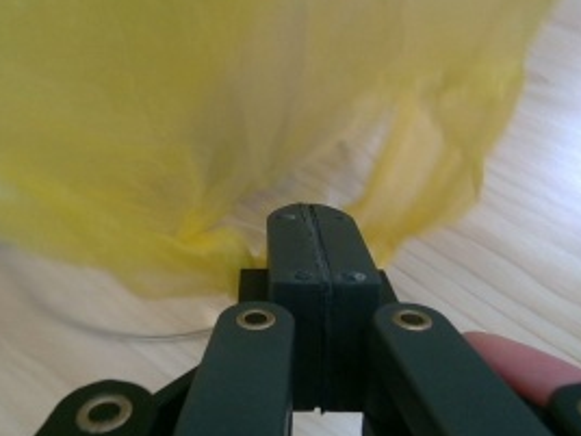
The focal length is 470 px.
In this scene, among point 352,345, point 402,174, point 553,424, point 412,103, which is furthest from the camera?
point 412,103

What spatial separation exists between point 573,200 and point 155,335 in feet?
0.540

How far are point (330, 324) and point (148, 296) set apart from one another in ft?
0.310

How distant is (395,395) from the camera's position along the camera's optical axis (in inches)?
2.51

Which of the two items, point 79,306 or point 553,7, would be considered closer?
point 79,306

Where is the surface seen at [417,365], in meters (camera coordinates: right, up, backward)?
(0.016, -0.019, -0.062)

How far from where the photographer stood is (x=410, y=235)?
176 millimetres

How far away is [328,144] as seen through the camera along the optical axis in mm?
199

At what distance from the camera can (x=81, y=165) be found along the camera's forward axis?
180 millimetres

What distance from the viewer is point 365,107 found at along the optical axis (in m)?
0.210

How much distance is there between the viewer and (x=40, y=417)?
0.439ft

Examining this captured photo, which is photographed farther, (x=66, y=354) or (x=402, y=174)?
(x=402, y=174)

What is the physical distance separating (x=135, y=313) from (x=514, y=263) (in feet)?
0.434

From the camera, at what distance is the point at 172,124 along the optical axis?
0.193m

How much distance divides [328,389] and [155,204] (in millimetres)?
115

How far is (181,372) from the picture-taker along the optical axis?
0.470 ft

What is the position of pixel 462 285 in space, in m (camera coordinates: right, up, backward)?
(0.059, -0.023, -0.164)

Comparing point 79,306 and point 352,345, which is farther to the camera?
point 79,306

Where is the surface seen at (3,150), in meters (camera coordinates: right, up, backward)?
(-0.113, 0.026, -0.179)

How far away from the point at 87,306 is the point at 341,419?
0.292 ft

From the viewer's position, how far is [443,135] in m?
0.204

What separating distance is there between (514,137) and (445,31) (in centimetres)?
7.2

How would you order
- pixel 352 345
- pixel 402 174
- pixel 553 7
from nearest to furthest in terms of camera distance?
pixel 352 345 → pixel 402 174 → pixel 553 7
